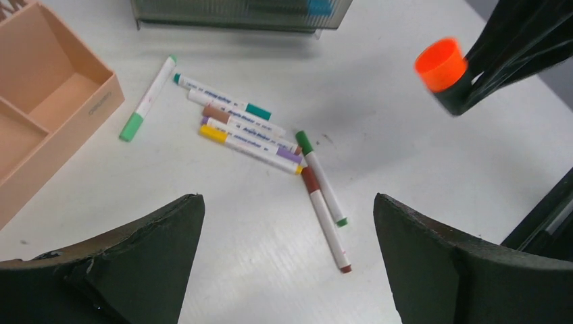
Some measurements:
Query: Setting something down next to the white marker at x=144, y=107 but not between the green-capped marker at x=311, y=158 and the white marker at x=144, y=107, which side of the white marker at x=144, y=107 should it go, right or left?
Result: Left
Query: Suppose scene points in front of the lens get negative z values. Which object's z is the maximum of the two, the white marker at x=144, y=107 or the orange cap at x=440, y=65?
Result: The orange cap
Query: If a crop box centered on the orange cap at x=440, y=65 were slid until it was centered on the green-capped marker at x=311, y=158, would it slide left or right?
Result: Left
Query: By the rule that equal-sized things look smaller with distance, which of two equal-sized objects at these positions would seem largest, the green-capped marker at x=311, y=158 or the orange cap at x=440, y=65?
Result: The orange cap
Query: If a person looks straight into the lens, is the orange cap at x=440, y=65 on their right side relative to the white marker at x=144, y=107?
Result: No
